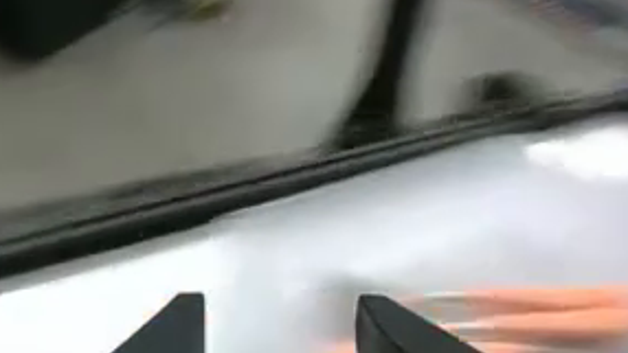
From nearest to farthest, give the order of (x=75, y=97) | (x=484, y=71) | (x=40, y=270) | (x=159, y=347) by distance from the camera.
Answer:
(x=159, y=347)
(x=40, y=270)
(x=75, y=97)
(x=484, y=71)

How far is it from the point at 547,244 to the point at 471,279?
8.2 cm

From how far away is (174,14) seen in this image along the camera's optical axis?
3.006m

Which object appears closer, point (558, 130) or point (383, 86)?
point (558, 130)

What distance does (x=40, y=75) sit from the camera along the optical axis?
7.848 feet

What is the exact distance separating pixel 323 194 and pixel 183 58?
2245 mm

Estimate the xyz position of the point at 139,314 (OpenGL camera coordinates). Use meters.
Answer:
(-0.103, -0.081, -0.405)

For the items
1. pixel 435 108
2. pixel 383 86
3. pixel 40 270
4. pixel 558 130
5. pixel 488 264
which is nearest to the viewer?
pixel 40 270

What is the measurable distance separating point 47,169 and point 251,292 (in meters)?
1.683

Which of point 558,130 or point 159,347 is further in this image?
point 558,130

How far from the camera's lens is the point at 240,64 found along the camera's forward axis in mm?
2697

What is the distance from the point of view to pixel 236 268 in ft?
1.489

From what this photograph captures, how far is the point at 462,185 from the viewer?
57.5cm

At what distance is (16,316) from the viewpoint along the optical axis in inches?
15.17

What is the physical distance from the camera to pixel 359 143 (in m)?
0.584

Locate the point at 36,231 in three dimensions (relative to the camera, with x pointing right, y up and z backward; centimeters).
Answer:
(-17.4, -3.4, -42.6)

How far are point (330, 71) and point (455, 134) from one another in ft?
7.158

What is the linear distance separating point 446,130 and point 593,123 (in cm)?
16.5

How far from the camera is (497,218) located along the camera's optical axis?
54.6cm

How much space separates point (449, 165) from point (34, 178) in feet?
5.213

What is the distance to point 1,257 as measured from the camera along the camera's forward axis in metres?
0.405

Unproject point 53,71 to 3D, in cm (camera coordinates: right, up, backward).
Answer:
(-92.5, 37.5, -243.8)

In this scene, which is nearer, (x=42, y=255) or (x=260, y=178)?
(x=42, y=255)
